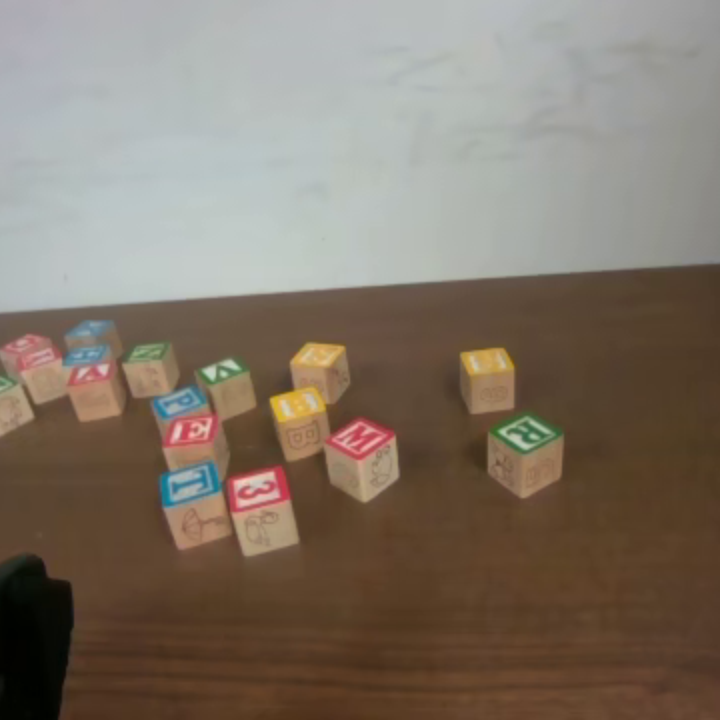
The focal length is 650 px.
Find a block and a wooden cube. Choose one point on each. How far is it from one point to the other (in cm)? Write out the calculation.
Block: at (527, 441), depth ≈ 34.7 cm
Wooden cube: at (363, 461), depth ≈ 35.1 cm
Gap across the image ≈ 8.8 cm
Depth gap = 35.1 - 34.7 = 0.4 cm
Total distance = √(gap across the image² + depth gap²) = √(8.8² + 0.4²) = 8.8 cm
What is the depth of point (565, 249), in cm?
60.4
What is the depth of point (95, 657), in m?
0.291
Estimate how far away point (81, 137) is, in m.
0.574
